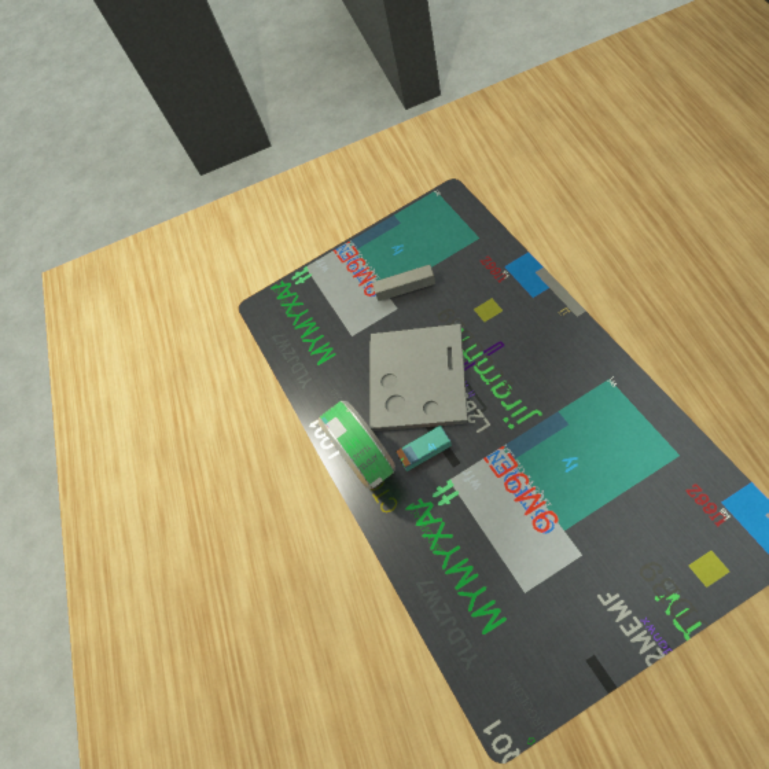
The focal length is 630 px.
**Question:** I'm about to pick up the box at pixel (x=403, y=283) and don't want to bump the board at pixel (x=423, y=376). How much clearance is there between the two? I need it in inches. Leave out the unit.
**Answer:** 1.9

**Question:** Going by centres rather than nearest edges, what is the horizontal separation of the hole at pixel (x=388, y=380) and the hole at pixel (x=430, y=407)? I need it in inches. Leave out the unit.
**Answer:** 2.2

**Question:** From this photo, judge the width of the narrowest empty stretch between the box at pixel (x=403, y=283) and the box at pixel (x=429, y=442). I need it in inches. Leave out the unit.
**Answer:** 7.0

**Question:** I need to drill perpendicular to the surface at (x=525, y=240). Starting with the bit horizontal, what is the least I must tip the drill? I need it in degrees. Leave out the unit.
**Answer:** 89

